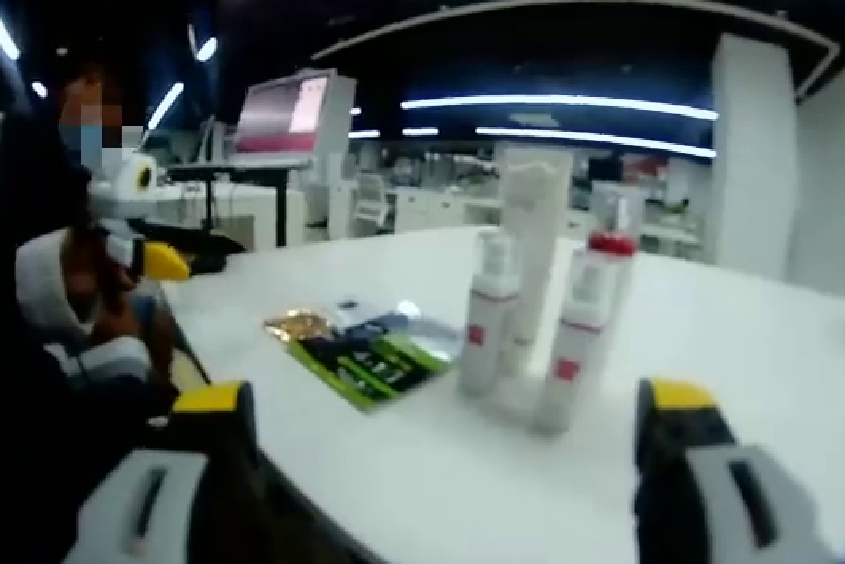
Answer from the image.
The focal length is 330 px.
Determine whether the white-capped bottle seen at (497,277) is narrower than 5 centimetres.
Yep
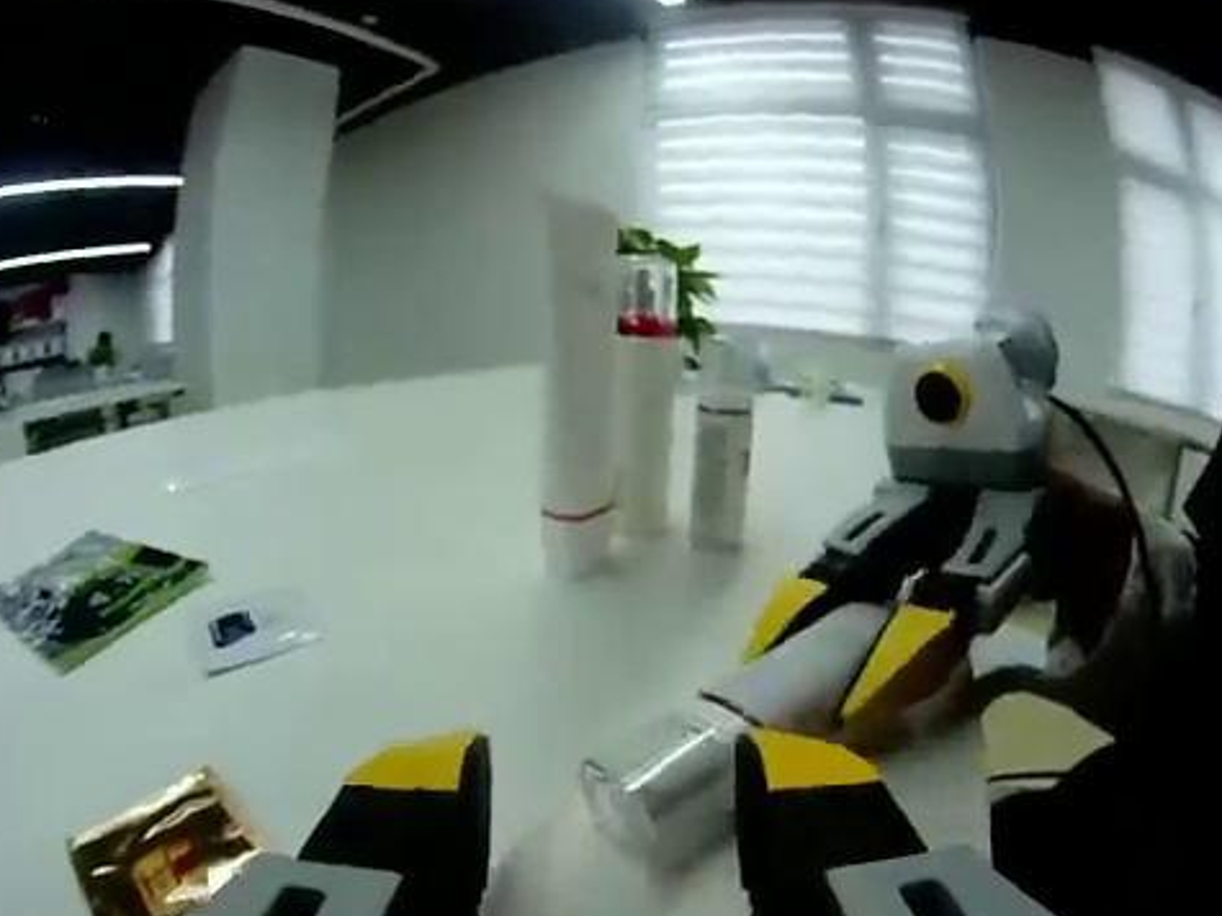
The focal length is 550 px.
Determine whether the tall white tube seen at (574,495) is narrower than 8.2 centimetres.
Yep
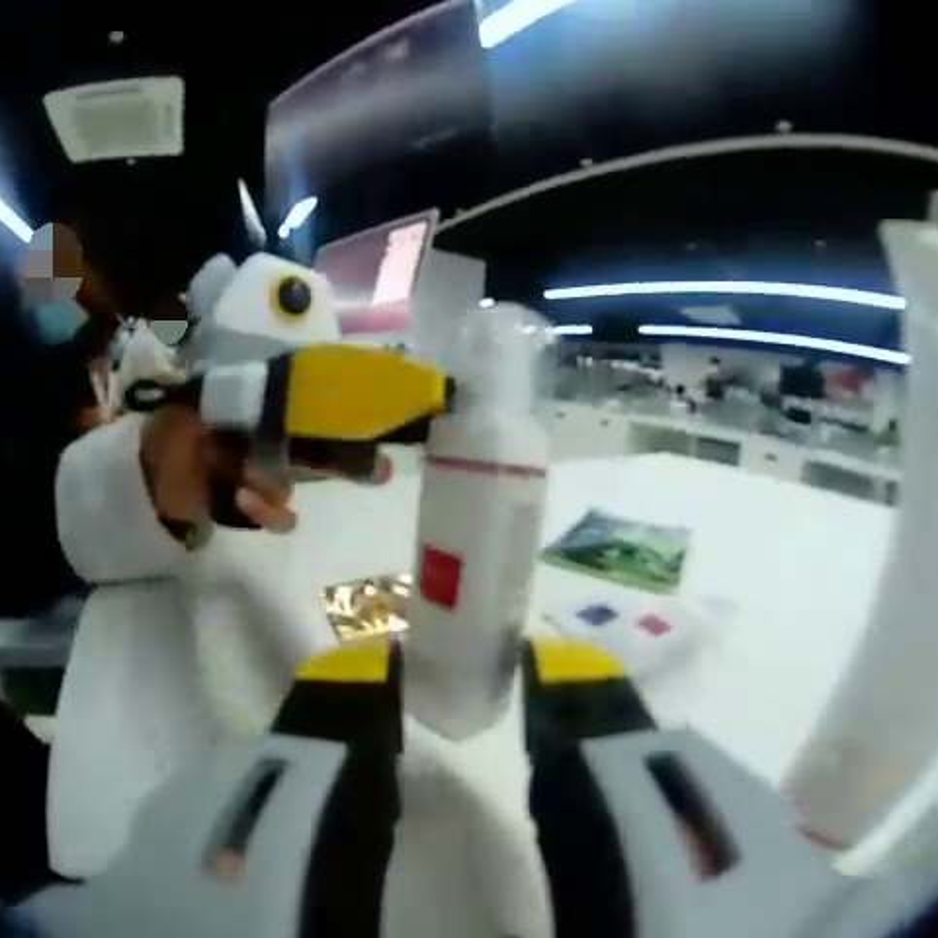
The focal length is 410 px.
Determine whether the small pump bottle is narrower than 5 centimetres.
Yep
